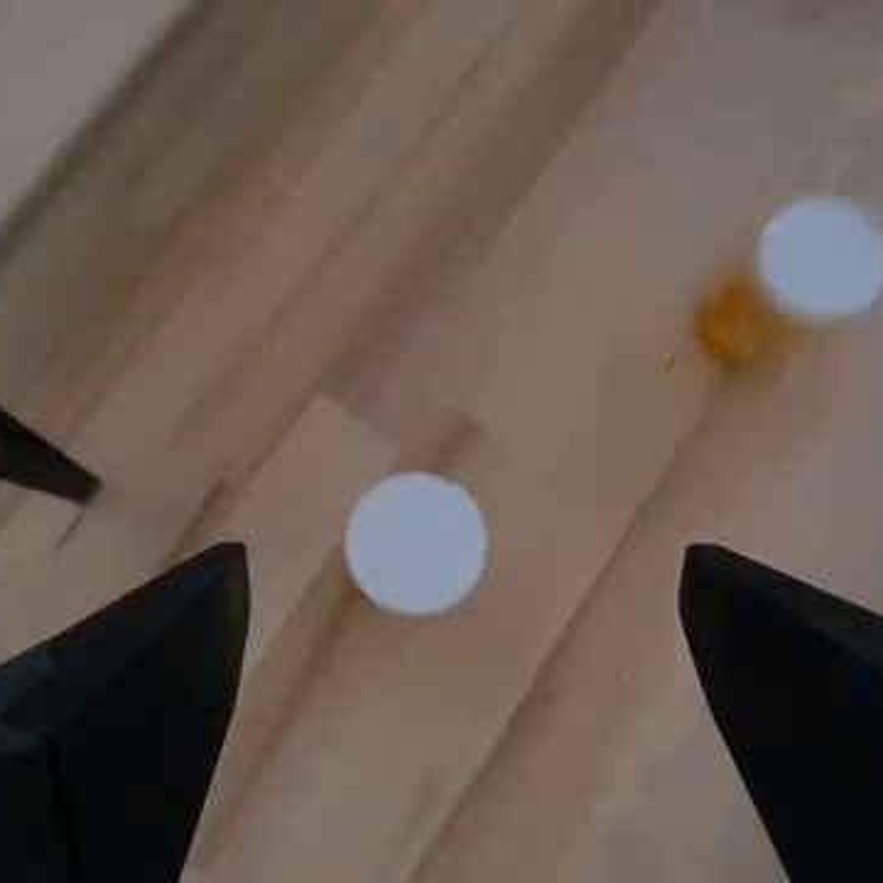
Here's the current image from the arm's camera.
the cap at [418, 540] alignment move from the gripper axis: left 0.6 cm / down 5.8 cm
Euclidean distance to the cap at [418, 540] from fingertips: 14.3 cm
